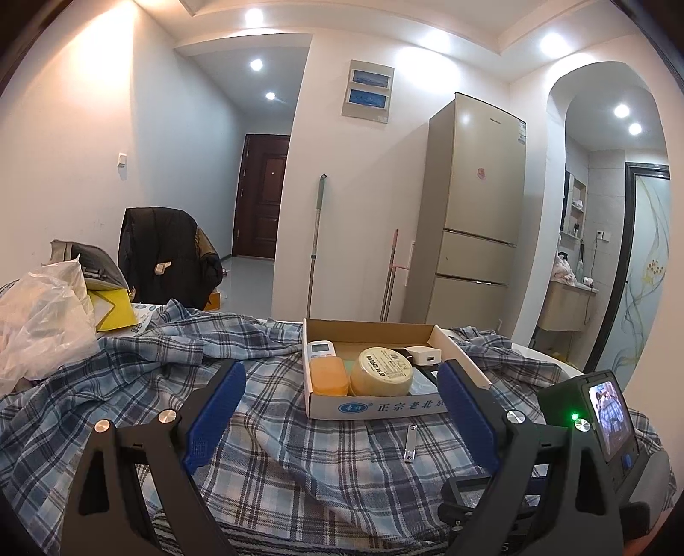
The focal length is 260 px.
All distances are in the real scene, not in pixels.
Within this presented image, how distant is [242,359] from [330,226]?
1.463 meters

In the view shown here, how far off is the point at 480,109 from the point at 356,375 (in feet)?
5.140

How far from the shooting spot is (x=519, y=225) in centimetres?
127.5

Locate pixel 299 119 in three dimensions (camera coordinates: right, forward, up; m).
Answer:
(-0.289, 1.502, 1.145)

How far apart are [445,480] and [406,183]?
1.764 metres

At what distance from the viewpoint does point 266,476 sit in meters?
0.178

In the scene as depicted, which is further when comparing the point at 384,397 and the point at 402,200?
the point at 402,200

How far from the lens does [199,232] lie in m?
1.319

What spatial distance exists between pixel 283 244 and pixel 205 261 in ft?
1.861

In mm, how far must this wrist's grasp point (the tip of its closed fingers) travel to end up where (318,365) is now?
179

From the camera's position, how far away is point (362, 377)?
10.65 inches

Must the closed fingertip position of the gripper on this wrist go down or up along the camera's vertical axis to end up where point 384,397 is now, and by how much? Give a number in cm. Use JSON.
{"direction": "down", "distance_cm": 8.1}

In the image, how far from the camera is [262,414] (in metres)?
0.257

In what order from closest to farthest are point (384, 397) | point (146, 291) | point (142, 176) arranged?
1. point (384, 397)
2. point (146, 291)
3. point (142, 176)

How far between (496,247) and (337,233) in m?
1.024

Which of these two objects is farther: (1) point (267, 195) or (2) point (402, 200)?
(1) point (267, 195)

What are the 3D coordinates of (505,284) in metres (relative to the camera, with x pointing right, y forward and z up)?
(0.998, 1.384, 0.026)

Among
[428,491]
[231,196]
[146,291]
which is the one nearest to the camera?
[428,491]

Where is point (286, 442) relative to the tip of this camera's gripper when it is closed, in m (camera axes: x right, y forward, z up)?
(-0.055, 0.094, -0.117)

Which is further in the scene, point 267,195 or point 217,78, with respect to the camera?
point 267,195

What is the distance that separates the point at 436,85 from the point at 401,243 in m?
1.296

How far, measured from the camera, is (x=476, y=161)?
1169 millimetres

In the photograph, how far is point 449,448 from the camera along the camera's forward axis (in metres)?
0.233

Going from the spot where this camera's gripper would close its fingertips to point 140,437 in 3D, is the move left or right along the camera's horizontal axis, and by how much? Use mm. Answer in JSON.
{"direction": "left", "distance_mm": 60}

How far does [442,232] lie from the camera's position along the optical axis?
1310 millimetres

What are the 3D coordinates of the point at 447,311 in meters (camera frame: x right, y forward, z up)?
(0.604, 1.413, -0.127)

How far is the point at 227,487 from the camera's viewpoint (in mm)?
155
